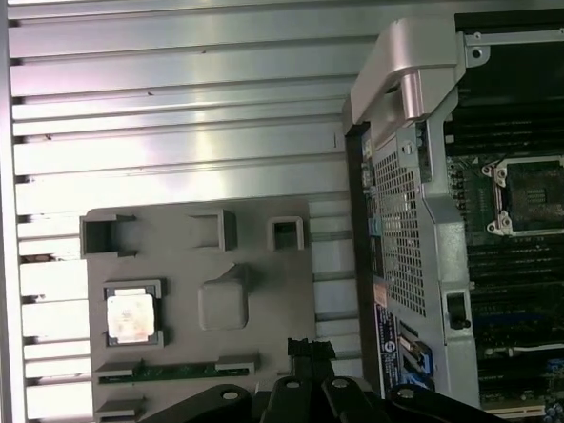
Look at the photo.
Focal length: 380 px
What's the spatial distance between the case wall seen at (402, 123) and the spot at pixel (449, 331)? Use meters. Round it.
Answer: roughly 0.13 m
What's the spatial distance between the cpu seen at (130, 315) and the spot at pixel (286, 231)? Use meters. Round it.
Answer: roughly 0.16 m
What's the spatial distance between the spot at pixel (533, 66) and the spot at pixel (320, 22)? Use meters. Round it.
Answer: roughly 0.21 m
